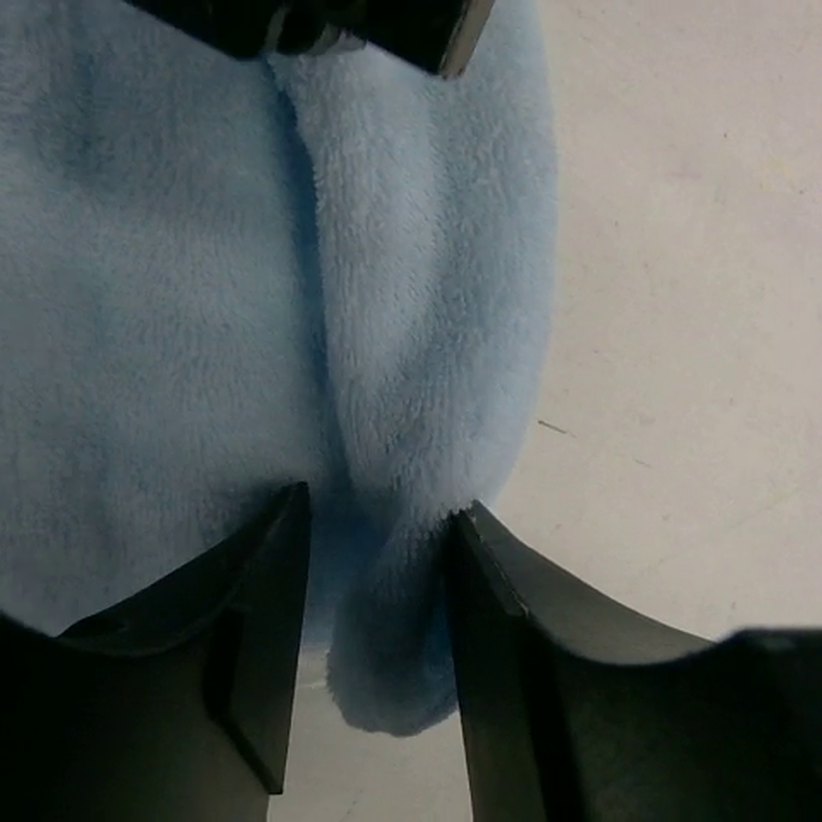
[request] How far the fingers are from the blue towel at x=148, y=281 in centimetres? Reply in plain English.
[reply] Measured from the fingertips, the blue towel is 6.8cm away.
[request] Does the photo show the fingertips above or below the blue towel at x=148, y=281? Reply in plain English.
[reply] In the photo, the fingertips are below the blue towel at x=148, y=281.
